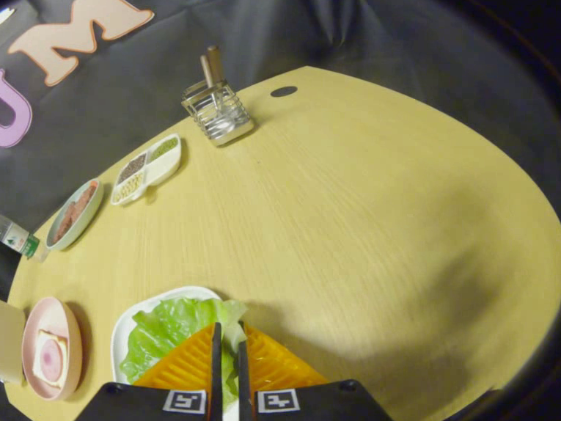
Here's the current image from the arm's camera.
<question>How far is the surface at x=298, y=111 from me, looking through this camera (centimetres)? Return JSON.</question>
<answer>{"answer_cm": 35.4}</answer>
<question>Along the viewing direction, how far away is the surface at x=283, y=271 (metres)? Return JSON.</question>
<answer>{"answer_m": 0.183}</answer>
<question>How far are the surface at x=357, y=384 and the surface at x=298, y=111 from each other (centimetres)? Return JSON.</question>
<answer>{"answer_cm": 38.3}</answer>
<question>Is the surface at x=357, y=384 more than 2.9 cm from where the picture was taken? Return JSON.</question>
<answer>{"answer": true}</answer>
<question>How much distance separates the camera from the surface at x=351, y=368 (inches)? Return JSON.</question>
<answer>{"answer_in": 4.5}</answer>
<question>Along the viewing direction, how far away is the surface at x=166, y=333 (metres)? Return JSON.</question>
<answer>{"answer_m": 0.150}</answer>
